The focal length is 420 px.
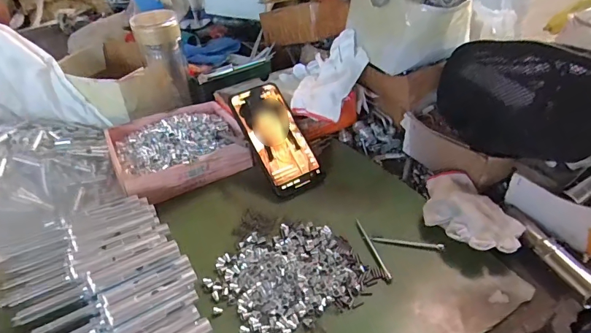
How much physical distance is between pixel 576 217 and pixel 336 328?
0.282m

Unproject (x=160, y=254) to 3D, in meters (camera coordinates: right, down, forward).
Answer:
(-0.135, 0.088, 0.420)

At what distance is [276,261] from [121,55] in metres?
0.575

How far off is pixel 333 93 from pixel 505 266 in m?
0.303

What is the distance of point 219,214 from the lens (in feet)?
1.728

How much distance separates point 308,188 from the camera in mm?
556

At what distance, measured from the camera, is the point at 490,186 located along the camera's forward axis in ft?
1.703

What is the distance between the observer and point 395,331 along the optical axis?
405mm

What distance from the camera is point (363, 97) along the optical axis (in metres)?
0.648

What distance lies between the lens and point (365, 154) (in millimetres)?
621

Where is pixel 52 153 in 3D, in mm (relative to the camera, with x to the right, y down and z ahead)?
(-342, -18, 590)

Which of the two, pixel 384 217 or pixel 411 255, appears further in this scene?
pixel 384 217

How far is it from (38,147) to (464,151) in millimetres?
578

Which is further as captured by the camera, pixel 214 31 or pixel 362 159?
pixel 214 31

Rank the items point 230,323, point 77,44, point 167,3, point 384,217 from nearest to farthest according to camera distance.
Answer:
point 230,323
point 384,217
point 167,3
point 77,44

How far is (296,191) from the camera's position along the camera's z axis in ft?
1.812

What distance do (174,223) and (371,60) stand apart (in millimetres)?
347

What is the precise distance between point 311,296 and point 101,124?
0.469 meters

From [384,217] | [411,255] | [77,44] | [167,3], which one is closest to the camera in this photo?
[411,255]

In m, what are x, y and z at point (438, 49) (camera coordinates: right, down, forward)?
(0.194, -0.159, 0.567)

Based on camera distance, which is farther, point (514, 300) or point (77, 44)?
point (77, 44)

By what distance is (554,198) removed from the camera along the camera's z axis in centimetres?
45.4

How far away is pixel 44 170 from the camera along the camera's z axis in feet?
1.853
